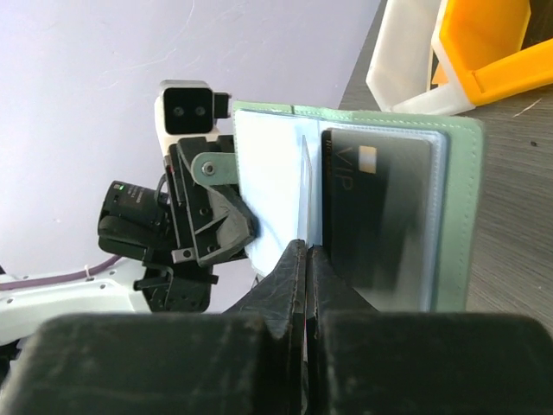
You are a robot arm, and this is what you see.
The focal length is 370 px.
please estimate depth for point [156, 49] The depth is 67.4 cm.
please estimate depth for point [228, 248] The depth is 24.9 cm.
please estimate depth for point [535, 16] The depth is 29.4 cm.
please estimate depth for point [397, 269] The depth is 12.8 cm.
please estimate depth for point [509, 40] The depth is 29.9 cm.
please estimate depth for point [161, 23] The depth is 66.4 cm.
